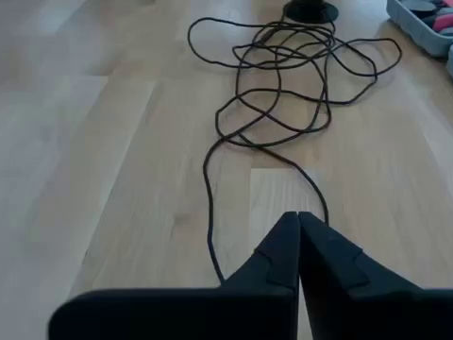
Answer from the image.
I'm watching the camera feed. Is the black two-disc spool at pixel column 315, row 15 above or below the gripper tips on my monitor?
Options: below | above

above

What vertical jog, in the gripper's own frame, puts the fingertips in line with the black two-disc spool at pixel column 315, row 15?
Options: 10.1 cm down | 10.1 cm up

10.1 cm up

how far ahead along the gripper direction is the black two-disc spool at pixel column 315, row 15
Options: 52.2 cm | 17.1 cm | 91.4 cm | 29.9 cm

29.9 cm

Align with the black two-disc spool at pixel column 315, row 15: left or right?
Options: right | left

right

